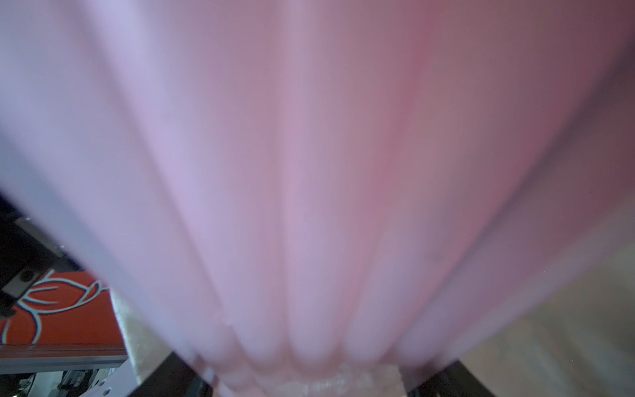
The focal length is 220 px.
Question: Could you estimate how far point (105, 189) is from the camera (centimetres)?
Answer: 11.1 cm

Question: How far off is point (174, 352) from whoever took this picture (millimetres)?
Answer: 62 mm

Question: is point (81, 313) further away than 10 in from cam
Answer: yes

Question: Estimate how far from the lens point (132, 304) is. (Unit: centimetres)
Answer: 10.1 cm

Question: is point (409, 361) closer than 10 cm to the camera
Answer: yes

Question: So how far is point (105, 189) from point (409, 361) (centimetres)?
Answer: 14.8 cm

